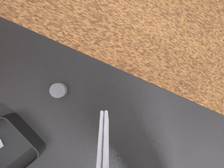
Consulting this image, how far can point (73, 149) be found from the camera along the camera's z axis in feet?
1.067

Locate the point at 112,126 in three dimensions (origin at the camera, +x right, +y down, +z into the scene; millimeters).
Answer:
(3, 151, 339)

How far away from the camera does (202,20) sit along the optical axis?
4.496 ft

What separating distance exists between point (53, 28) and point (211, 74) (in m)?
2.280

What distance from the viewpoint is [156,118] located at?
0.358 m

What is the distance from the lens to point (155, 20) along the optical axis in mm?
1287

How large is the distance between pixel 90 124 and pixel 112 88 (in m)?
0.148

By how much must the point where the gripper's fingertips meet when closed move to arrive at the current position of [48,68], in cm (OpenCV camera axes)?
(-20.0, -9.0, 19.7)

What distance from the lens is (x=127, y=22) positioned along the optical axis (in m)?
1.243

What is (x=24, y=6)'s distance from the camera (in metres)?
1.097

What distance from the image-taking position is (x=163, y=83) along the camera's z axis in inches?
52.05

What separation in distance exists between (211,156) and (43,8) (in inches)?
73.84

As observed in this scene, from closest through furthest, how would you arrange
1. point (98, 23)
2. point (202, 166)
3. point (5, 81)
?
point (5, 81), point (202, 166), point (98, 23)

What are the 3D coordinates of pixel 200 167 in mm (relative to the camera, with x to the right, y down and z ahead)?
(366, 345, 386)

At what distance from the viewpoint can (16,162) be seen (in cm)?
30.2

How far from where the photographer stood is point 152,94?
0.354 metres

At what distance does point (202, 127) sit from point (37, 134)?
62.1cm

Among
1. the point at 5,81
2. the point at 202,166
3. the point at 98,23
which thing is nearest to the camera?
the point at 5,81

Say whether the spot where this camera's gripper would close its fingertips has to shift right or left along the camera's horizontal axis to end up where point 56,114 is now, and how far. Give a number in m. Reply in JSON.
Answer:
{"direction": "left", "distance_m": 0.178}

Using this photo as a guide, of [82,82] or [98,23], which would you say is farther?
[98,23]

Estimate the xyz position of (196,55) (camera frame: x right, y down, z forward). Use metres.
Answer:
(1.232, -0.423, 1.372)

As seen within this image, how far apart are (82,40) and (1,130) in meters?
1.125

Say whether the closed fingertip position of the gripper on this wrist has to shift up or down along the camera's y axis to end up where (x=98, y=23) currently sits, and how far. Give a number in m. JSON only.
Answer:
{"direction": "up", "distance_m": 0.810}

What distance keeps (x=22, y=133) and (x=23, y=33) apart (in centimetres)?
30.8

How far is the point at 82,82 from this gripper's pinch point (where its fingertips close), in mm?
235

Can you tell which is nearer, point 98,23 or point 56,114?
point 56,114

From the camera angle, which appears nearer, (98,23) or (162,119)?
(162,119)
